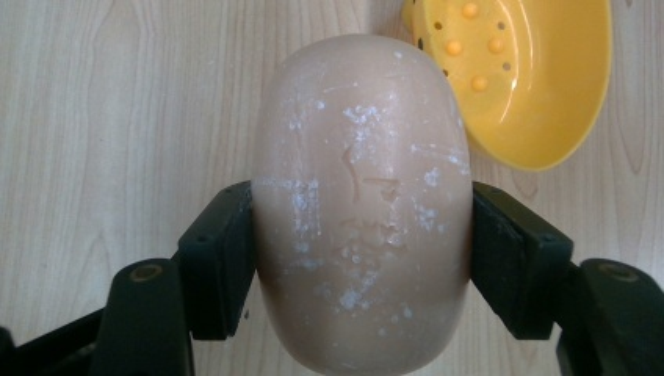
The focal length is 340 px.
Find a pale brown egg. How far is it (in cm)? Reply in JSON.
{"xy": [362, 191], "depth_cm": 7.2}
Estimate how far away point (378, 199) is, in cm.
7.2
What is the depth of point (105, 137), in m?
0.170
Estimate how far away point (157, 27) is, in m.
0.177
